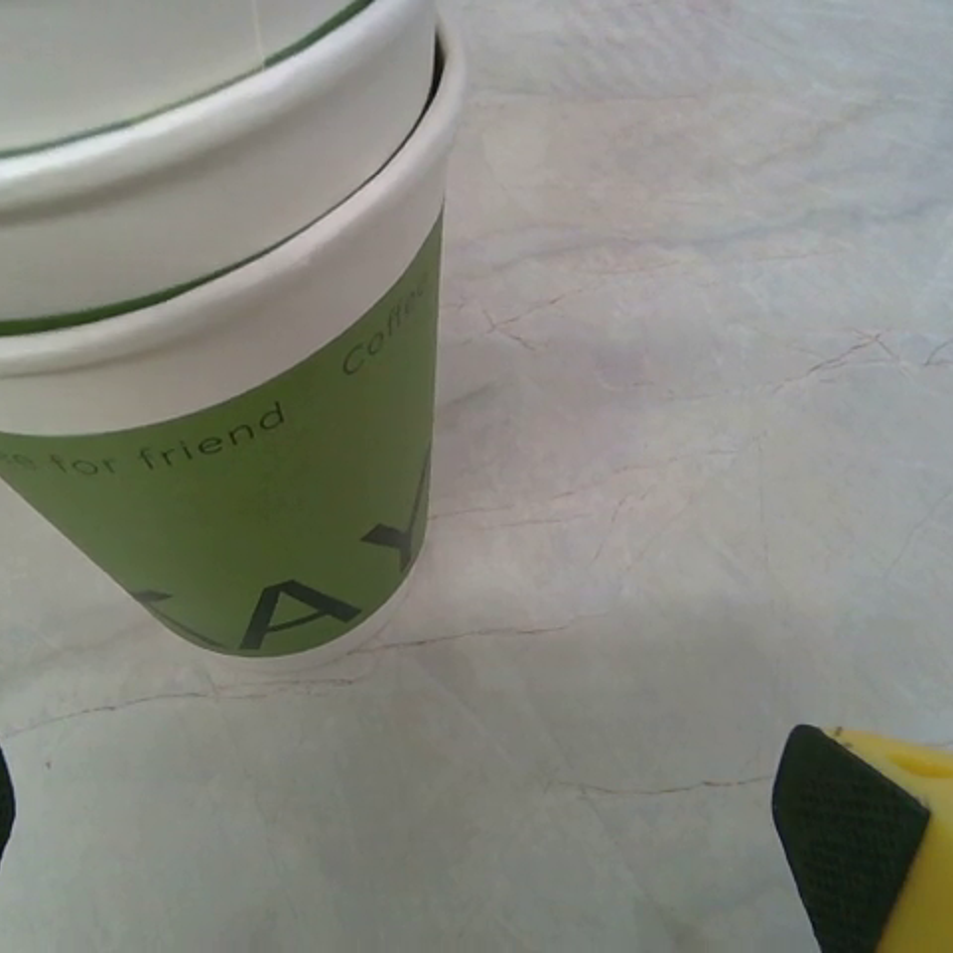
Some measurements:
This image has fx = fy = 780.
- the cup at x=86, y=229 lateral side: left
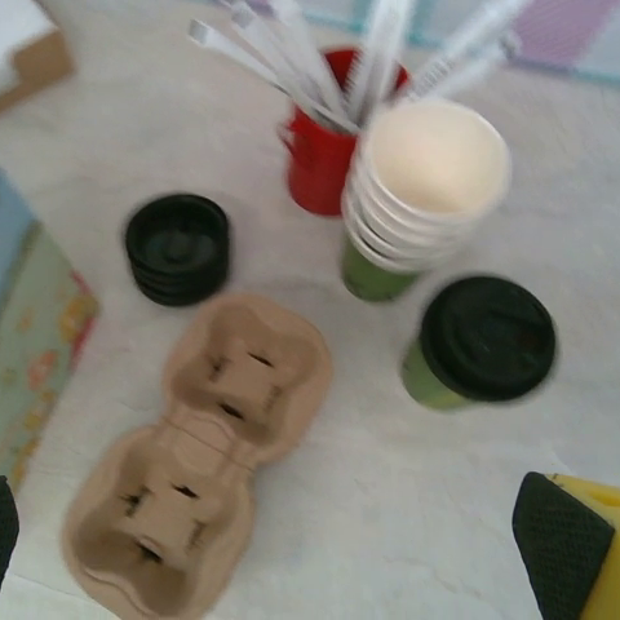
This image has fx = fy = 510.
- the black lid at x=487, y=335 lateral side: right
